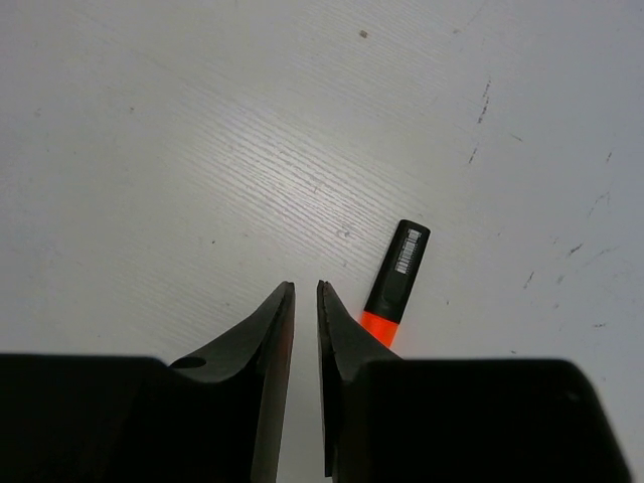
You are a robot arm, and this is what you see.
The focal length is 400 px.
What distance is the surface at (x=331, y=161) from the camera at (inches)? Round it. Roughly 12 inches.
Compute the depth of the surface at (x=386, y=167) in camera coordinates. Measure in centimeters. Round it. 30 centimeters or so.
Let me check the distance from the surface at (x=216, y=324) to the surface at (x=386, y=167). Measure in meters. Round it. 0.17 meters or so.
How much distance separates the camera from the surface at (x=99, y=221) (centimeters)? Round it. Around 29 centimeters.
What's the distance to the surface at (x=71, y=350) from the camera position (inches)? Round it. About 11 inches.
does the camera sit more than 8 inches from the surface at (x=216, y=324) yes
